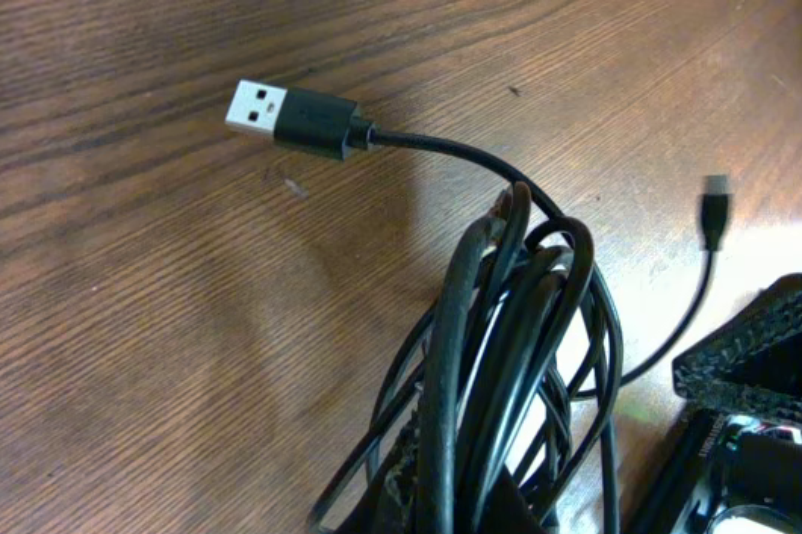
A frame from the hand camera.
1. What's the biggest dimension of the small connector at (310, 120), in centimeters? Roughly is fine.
5cm
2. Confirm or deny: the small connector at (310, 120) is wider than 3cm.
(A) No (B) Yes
(A) No
